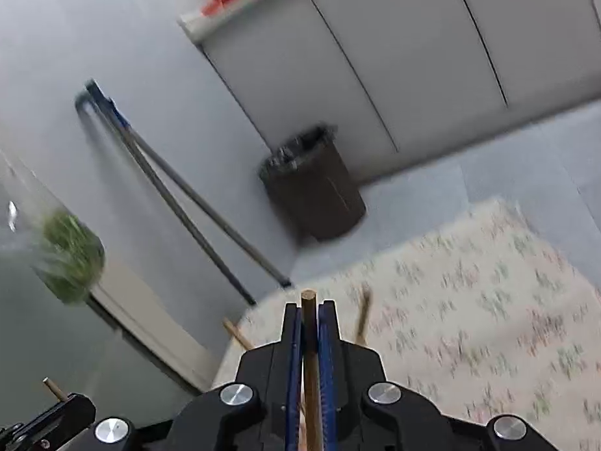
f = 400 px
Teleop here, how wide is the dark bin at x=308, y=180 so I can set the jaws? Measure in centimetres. 24.6 centimeters
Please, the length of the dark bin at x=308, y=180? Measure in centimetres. 35.3 centimeters
